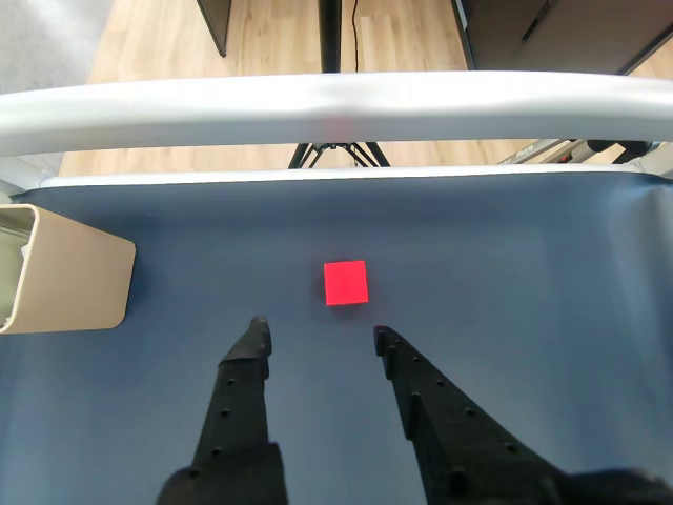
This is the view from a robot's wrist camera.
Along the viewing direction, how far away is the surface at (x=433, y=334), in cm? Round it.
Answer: 28 centimeters
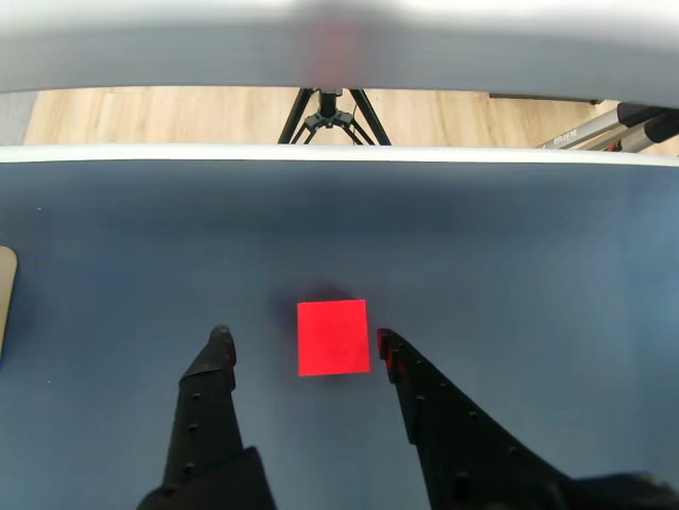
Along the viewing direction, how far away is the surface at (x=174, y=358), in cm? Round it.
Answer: 19 centimeters
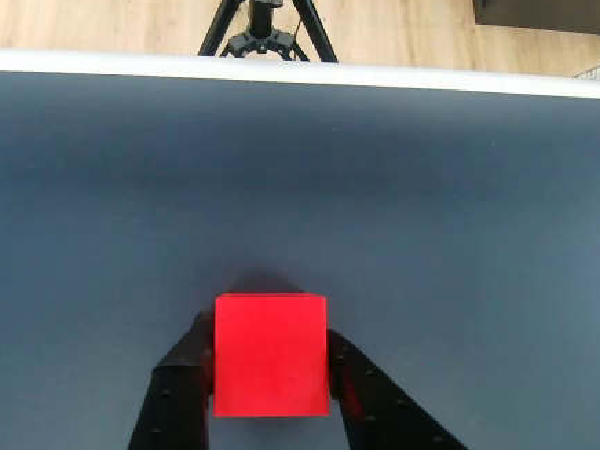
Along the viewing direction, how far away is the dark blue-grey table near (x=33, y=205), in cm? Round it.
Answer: 17 centimeters
